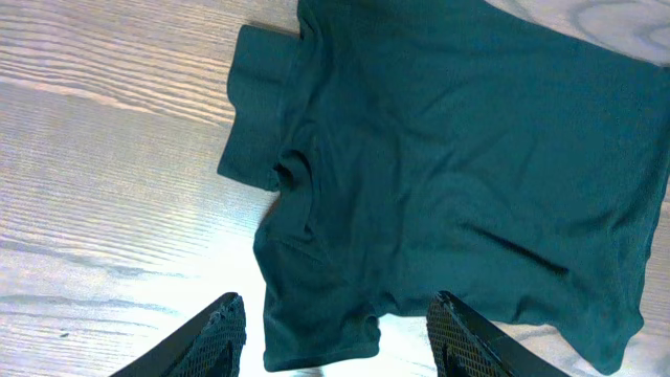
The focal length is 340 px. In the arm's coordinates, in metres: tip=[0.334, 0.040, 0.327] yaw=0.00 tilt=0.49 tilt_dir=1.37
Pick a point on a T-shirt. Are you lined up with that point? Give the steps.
T-shirt: at (452, 134)
Spot straight below the gripper: (307, 220)
Offset right in the picture ≈ 0.189 m
Offset up in the picture ≈ 0.114 m
Picture right, in the arm's axes = (cos(yaw), sin(yaw)) = (cos(0.00), sin(0.00)) = (1.000, 0.000)
Picture up, in the arm's axes = (-sin(yaw), cos(yaw)) = (0.000, 1.000)
Move = offset right × picture right + offset up × picture up = 0.189 × (1.000, 0.000) + 0.114 × (0.000, 1.000) = (0.189, 0.114) m
Goal = tip + move = (0.334, 0.040) + (0.189, 0.114) = (0.523, 0.154) m
Distance to move = √(0.189² + 0.114²) = 0.221 m
Lined up (within 0.02 m)? 0.221 ≥ 0.02, so no
